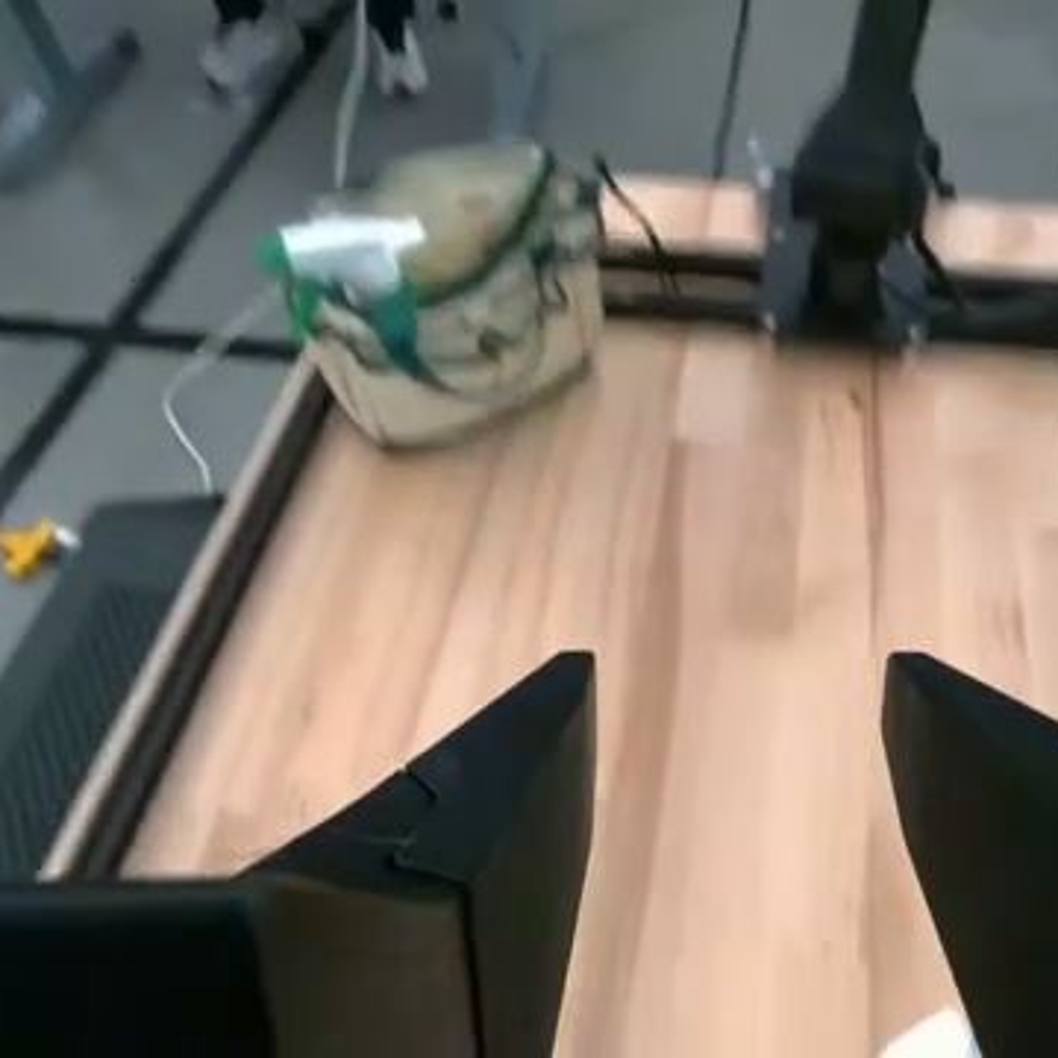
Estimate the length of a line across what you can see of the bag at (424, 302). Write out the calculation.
Actual size ≈ 20.7 cm
Edge pixels: (312, 355), (599, 221)
Size in pixels = √((599 - 312)² + (355 - 221)²) = 317 px
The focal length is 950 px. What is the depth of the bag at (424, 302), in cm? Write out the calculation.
Depth = focal length · actual size / size in pixels = 950 · 20.7 / 317 = 62.0 cm
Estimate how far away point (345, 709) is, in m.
0.551
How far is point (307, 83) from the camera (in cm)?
257.6
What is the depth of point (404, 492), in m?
0.647
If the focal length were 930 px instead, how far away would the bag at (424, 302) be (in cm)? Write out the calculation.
Depth = focal length · actual size / size in pixels = 930 · 20.7 / 317 = 60.7 cm
